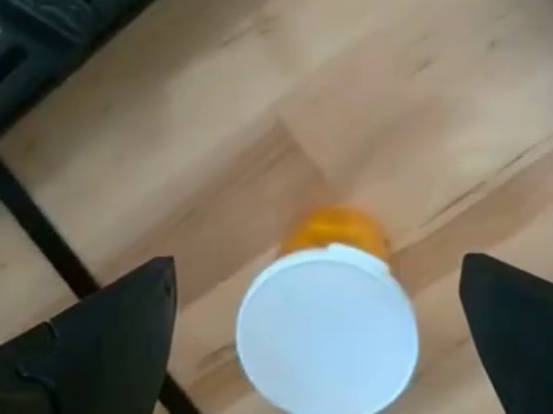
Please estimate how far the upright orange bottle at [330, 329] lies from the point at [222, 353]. Close to 9.4 centimetres.
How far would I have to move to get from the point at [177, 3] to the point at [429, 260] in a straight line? That's roughly 13.2 centimetres.
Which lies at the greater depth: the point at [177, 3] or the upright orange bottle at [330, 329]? I'd go with the point at [177, 3].
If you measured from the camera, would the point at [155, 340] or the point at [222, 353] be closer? The point at [155, 340] is the nearer one.
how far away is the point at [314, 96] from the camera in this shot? Roughly 18.3 centimetres from the viewpoint.
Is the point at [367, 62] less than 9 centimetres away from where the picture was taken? No
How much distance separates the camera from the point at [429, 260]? It's 19.1 centimetres away.
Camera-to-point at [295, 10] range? 17.8 centimetres from the camera.
